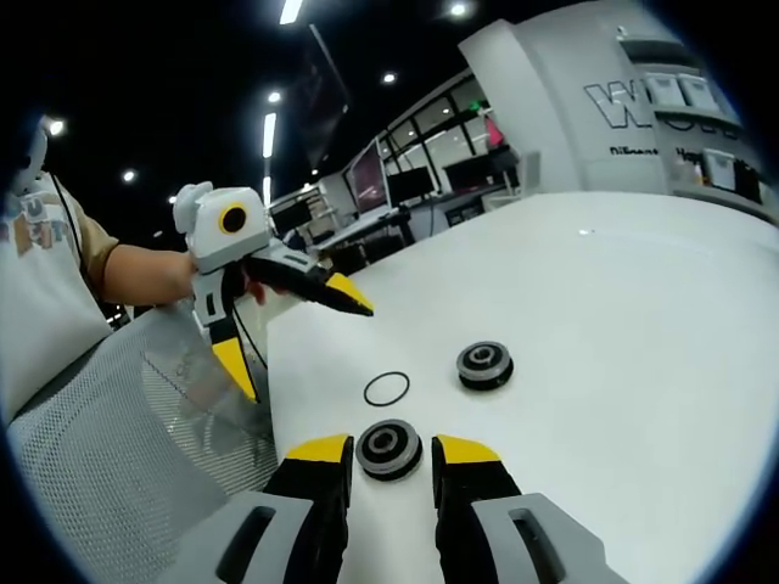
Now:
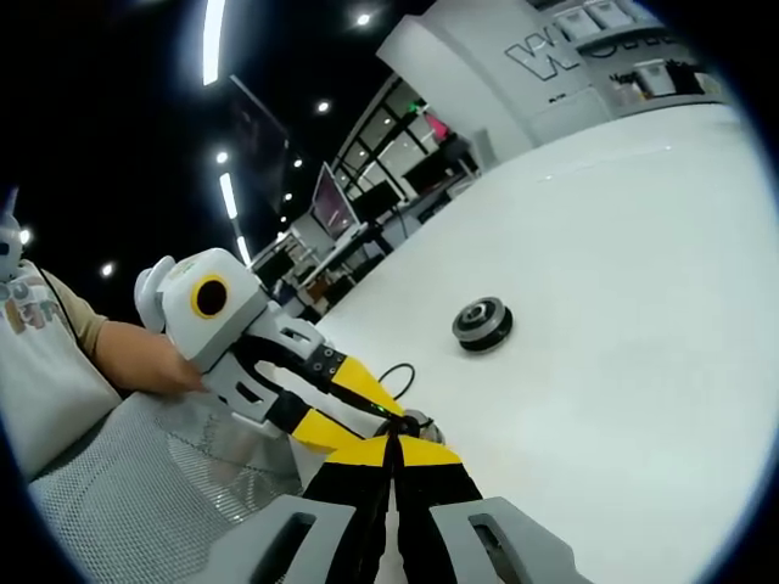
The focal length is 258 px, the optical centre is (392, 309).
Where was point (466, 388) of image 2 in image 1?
[454, 421]
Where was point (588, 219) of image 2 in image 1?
[612, 295]
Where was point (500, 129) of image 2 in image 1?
[554, 159]
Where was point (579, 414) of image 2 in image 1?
[542, 480]
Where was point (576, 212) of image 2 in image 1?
[603, 282]
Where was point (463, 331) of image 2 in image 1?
[466, 368]
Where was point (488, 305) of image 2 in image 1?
[496, 352]
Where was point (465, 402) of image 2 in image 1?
[449, 433]
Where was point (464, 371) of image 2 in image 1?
[457, 404]
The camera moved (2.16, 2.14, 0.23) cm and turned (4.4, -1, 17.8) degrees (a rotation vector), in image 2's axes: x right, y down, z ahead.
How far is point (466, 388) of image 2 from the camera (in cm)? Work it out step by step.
Same point in image 1: (454, 421)
Lens distortion: too large to triangulate
Depth ≈ 15.3 cm
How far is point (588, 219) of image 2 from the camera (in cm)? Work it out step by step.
Same point in image 1: (612, 295)
Lens distortion: too large to triangulate
Depth ≈ 19.7 cm
